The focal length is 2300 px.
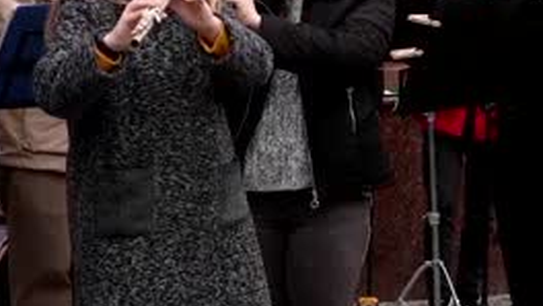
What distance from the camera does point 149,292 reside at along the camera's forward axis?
5800 millimetres

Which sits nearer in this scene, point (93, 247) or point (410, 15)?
point (93, 247)

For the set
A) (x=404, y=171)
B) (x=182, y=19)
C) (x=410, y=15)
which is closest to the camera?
(x=182, y=19)

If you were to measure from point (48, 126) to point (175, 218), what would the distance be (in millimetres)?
1712

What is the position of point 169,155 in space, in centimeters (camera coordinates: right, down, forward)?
(-26, 1, 584)

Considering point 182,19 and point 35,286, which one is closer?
point 182,19

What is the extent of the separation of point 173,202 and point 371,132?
104 cm

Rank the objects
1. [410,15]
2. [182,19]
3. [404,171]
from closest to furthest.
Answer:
[182,19] → [410,15] → [404,171]

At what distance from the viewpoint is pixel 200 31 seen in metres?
5.75

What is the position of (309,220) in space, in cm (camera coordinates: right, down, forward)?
(11, 19, 662)

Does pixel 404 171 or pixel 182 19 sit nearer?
pixel 182 19

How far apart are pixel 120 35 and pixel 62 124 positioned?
77.3 inches

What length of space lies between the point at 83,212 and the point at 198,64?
1.58ft

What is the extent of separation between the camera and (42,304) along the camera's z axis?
7.51m

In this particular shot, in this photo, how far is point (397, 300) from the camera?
1106 centimetres

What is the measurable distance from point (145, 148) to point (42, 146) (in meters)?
1.67

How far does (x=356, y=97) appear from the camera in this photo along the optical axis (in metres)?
6.70

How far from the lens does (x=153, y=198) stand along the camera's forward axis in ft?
19.0

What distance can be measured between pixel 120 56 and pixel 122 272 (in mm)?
559

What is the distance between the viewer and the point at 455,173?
10.9 metres

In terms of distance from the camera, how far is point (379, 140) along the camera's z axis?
6.74 metres

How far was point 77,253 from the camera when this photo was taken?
19.5 ft

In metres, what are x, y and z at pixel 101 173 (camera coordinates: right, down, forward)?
(-0.43, 0.05, 5.83)
